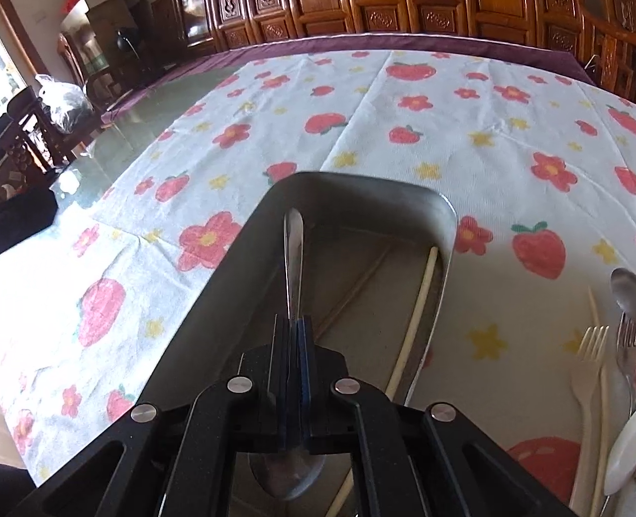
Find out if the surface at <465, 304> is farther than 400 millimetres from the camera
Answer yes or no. No.
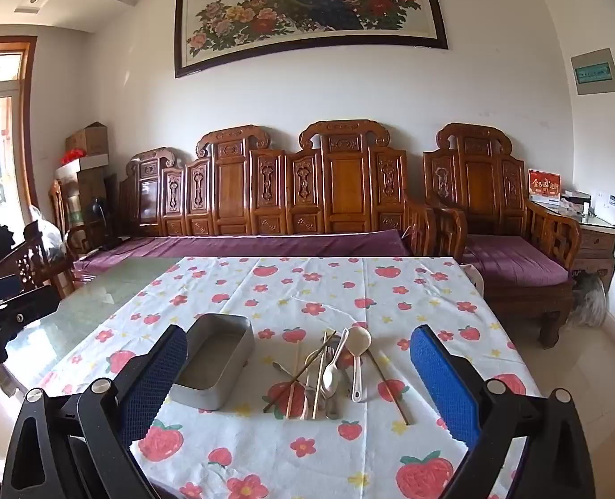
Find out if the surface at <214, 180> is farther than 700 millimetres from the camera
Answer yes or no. Yes.
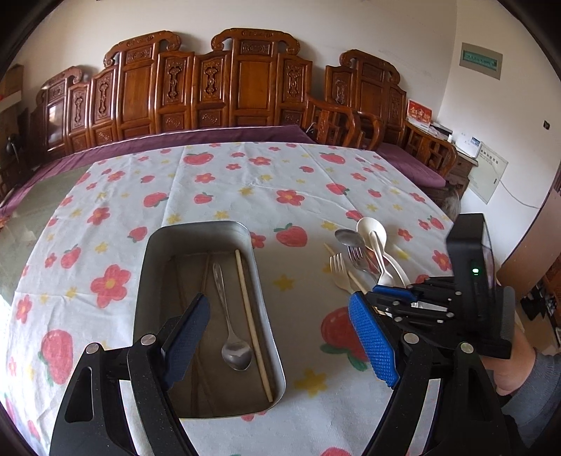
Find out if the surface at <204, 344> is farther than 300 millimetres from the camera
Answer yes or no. No.
